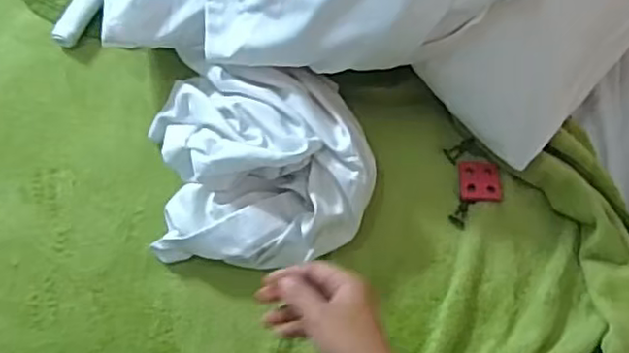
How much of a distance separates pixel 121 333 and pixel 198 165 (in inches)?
8.53

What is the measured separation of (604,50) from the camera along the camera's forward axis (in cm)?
79.6

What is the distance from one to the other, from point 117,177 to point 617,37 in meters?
0.654

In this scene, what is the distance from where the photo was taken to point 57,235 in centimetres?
80.6

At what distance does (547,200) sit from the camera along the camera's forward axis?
2.649 feet

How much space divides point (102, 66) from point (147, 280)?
30.9cm

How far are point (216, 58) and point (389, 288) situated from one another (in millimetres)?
348

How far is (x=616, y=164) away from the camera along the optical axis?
848 mm

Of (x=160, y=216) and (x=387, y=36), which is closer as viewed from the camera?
(x=387, y=36)

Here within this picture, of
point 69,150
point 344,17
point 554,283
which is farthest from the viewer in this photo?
point 69,150

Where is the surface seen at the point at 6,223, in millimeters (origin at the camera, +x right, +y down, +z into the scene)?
(-384, 59, 805)

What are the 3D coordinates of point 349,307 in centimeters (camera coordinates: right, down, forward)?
(2.8, 10.4, 51.3)

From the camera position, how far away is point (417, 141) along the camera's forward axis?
84.4cm

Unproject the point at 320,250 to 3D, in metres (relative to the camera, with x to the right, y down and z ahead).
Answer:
(0.007, 0.088, 0.764)

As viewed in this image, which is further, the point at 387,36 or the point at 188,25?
the point at 188,25

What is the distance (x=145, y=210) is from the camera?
2.667 feet

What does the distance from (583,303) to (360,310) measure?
0.382m

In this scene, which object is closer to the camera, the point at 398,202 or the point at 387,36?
the point at 387,36

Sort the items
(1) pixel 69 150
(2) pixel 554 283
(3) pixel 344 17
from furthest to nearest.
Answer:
(1) pixel 69 150
(2) pixel 554 283
(3) pixel 344 17

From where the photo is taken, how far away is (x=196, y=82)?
825 mm

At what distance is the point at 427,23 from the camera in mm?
691

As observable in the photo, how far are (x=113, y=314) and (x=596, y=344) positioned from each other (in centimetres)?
55.6

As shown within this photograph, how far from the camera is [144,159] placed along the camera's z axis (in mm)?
833
